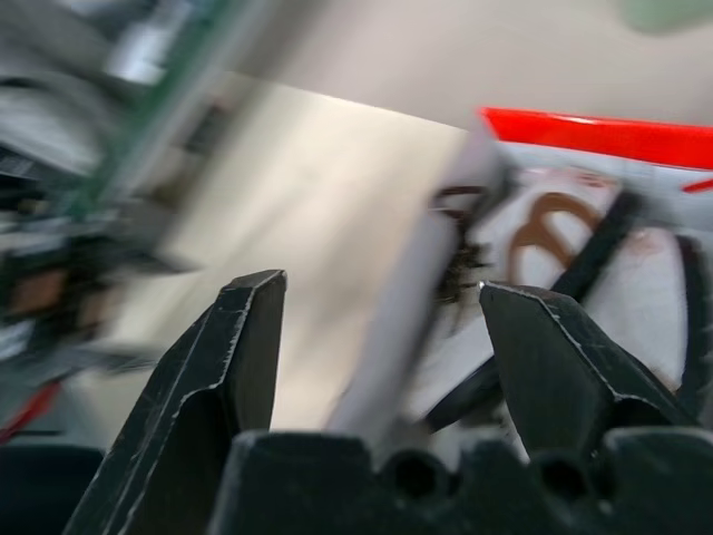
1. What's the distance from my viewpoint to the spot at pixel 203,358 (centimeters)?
approximately 6.5 cm
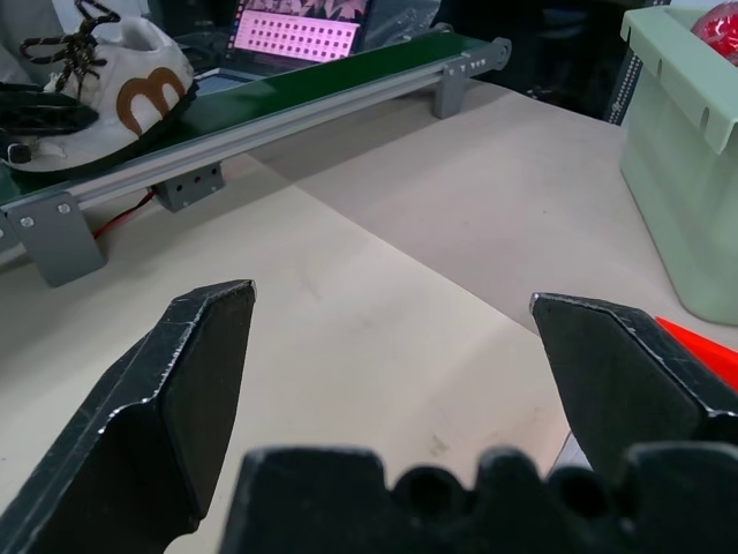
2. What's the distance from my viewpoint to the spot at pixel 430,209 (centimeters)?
approximately 41.2 cm
